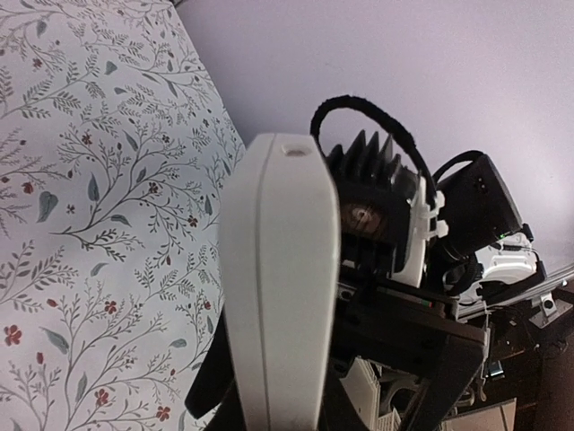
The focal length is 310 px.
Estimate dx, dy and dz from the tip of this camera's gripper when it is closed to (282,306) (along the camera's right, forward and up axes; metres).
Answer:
(-0.001, -0.050, 0.039)

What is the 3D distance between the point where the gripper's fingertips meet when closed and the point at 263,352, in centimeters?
5.6

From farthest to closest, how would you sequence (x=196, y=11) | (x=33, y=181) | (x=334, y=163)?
(x=196, y=11)
(x=33, y=181)
(x=334, y=163)

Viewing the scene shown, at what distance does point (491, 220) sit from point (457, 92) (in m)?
0.50

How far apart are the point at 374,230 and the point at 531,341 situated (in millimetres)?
792

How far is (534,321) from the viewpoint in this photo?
24.03 inches

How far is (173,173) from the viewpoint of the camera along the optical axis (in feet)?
1.33

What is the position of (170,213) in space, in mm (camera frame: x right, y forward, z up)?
(-146, 376, -3)

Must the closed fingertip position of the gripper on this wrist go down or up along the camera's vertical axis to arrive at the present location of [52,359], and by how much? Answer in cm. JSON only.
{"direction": "down", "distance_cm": 6.9}

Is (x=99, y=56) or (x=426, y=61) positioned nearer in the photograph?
(x=99, y=56)

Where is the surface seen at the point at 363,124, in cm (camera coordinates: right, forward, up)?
(16.4, 60.1, 17.9)

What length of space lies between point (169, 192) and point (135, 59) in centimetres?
22.4

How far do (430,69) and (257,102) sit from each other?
37.9cm

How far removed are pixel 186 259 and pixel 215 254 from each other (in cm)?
6.1

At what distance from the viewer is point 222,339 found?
0.13 metres

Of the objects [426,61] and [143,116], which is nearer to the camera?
[143,116]

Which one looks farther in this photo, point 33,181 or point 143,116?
point 143,116

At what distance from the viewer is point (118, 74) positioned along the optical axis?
0.35 meters

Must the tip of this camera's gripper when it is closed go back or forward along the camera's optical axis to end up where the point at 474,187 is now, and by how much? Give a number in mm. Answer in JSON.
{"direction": "forward", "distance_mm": 70}

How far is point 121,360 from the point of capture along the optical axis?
0.787 ft

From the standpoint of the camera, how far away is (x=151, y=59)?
43.2cm

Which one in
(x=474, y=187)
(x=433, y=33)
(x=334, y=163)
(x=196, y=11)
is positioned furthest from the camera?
(x=196, y=11)

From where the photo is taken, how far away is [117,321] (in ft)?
0.84

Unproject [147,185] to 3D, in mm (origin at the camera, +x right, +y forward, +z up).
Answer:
(-170, 355, 32)

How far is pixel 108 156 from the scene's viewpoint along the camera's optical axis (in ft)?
1.02

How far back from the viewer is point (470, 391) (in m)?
1.39

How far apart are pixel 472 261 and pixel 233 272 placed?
24.2 centimetres
